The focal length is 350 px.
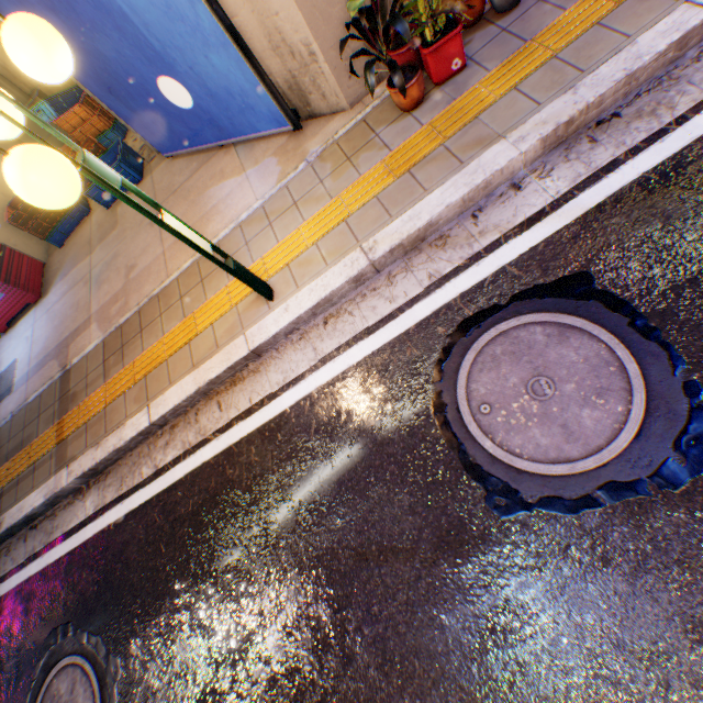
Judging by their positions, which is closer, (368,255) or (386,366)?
(386,366)

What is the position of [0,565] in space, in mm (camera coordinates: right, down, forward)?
(-4368, 2659, 4375)

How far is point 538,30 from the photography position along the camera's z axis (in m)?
2.94

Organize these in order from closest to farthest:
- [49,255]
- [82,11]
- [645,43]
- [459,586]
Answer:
[459,586]
[645,43]
[82,11]
[49,255]

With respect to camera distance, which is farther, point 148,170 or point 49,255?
point 49,255

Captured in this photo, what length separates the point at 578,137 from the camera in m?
2.67

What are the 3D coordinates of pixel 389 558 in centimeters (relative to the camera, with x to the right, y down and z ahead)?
(25, 138, 234)

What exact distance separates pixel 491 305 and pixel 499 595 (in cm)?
183

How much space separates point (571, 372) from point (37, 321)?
7534 mm

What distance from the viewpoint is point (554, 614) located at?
1.87 meters

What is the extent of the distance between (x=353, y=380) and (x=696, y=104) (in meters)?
3.05

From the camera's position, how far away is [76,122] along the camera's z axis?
21.0ft

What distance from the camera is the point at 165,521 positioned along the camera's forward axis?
11.0 ft

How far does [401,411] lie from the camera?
2633mm

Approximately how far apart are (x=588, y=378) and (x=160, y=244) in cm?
505

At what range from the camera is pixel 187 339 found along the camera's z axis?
148 inches

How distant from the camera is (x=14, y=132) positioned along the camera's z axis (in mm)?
2000

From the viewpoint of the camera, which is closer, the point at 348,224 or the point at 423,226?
the point at 423,226

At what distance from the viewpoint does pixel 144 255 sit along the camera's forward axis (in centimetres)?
486

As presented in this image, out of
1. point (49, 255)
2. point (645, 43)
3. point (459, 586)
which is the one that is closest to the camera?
point (459, 586)

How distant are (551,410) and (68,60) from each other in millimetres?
3372

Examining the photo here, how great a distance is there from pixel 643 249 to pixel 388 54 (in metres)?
2.81

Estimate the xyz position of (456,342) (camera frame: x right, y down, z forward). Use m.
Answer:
(0.78, -0.07, 2.61)
